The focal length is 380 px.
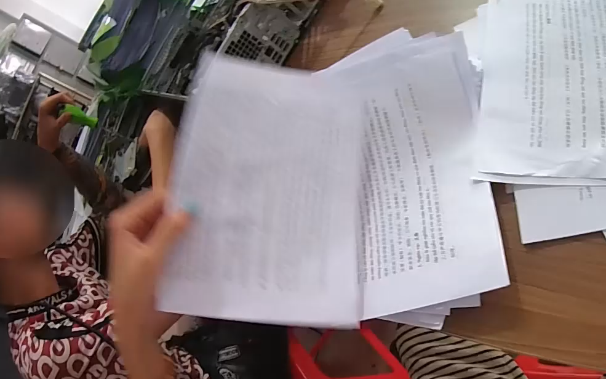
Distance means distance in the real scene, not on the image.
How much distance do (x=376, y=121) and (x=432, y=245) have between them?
0.406 ft

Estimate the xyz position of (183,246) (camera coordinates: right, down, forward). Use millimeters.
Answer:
(-89, 38, 266)

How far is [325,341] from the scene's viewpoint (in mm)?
1142

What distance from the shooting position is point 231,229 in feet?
0.930

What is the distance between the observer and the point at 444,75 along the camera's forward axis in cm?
29.6

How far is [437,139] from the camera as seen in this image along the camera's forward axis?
0.295 metres

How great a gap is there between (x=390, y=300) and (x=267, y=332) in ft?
1.432

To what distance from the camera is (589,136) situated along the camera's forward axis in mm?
214

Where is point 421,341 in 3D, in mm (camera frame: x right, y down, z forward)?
(165, 222, 505)

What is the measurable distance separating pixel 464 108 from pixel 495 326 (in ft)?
0.579

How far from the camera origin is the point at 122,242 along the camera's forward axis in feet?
0.831

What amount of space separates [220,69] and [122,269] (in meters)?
0.183

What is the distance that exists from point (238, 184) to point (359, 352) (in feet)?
3.146

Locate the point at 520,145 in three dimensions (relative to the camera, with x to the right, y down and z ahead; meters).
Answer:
(0.159, -0.036, 0.250)

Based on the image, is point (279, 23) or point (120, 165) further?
point (120, 165)

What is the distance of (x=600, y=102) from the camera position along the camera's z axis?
0.214 metres

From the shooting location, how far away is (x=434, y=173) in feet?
0.949

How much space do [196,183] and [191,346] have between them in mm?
542

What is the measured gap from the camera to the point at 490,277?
0.220 m
